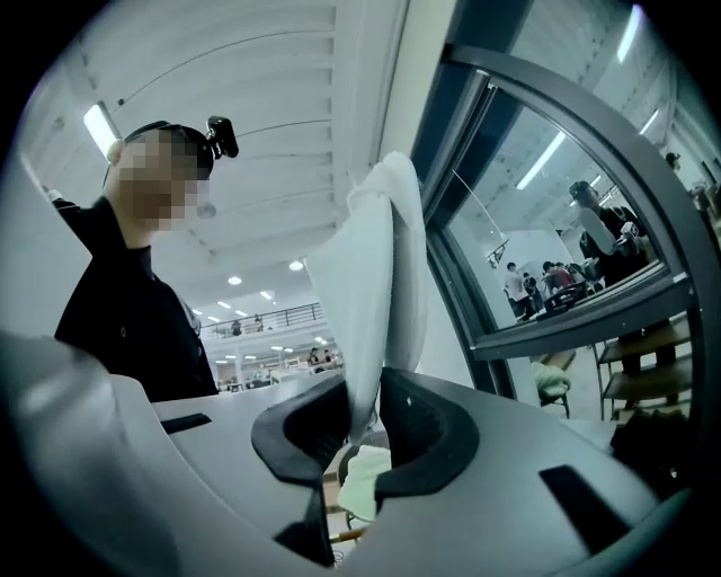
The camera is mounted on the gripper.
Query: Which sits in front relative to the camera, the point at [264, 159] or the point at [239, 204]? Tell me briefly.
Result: The point at [264, 159], by the look of it.
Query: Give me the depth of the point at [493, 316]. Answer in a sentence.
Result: I'd say 801 mm.
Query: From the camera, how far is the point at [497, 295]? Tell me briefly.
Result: Looks like 853 mm.
